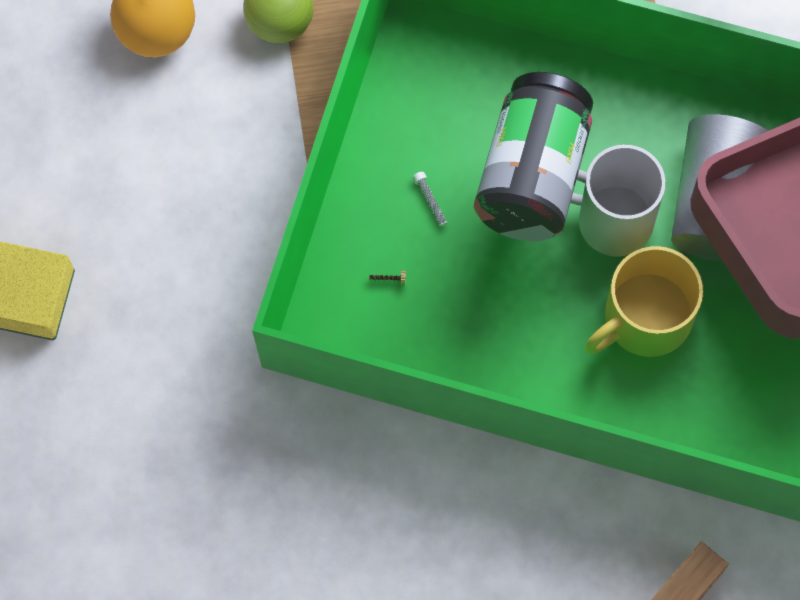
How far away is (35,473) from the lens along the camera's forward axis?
206.2 centimetres

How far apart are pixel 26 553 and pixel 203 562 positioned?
16.0 centimetres

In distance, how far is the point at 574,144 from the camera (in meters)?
1.99

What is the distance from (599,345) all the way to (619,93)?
262mm

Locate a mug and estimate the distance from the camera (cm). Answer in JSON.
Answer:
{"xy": [650, 303], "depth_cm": 209.3}

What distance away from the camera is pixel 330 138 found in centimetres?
206.8

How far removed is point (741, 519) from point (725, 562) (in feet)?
0.24

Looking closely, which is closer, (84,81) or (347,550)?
(347,550)

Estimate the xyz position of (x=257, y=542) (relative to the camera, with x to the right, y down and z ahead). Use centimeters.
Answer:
(-12.9, 21.9, 204.1)

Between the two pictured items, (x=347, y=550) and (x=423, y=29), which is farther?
(x=423, y=29)

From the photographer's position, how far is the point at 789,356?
2081mm

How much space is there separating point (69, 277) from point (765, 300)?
0.64 m

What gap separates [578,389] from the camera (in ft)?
6.80

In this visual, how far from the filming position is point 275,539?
2041 millimetres

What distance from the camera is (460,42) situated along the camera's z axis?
7.146 ft

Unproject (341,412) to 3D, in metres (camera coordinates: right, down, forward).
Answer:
(-0.054, 0.103, 2.076)

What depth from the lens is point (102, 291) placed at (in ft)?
6.93
